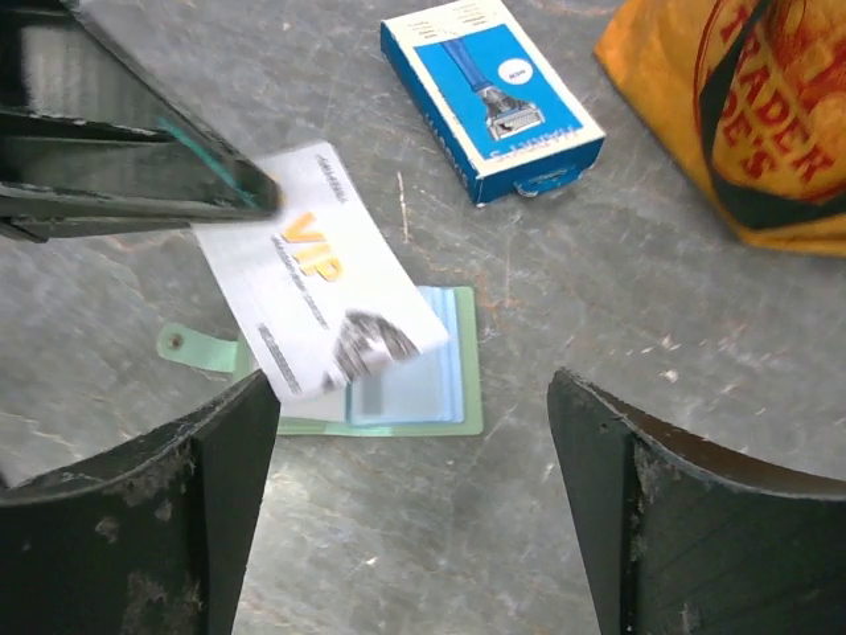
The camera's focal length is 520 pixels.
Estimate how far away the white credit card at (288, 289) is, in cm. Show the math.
Physical size ≈ 5.3 cm
Endpoints: (236, 320), (381, 236)
Apparent size = √((381 − 236)² + (320 − 236)²) = 168 px
Depth = focal length × physical size ÷ apparent size = 520 × 5.3 ÷ 168 = 16.4 cm
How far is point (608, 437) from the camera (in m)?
0.105
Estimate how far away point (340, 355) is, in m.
0.156
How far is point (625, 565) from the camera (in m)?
0.097
